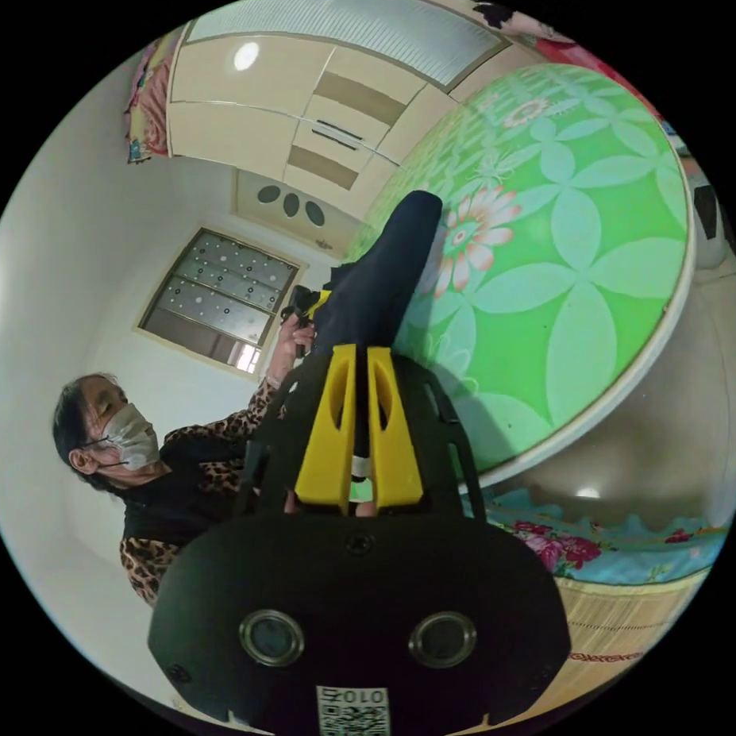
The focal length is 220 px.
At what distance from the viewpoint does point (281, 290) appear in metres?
2.704

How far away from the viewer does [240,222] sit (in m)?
2.344

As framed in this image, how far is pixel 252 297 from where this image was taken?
2.537 metres

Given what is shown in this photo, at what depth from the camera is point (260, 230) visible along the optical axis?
2.478 m

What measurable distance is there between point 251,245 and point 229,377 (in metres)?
1.794

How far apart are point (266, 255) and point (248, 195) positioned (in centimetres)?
85.5

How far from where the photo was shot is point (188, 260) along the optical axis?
2.153 m

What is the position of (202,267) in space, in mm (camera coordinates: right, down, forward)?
(-2133, -1323, 2251)

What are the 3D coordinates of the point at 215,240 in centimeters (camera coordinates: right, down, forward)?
(-206.4, -176.6, 232.3)

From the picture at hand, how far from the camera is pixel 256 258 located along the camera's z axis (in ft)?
8.459

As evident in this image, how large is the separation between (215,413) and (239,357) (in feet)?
2.332

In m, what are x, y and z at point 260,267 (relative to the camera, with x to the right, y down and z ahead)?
(-1.421, -1.343, 2.600)

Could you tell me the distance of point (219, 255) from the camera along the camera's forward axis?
92.71 inches

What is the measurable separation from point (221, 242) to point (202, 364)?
5.500ft

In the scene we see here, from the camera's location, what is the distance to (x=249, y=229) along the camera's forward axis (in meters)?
2.444

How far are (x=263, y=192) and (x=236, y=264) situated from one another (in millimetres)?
999

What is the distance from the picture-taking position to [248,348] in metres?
2.461
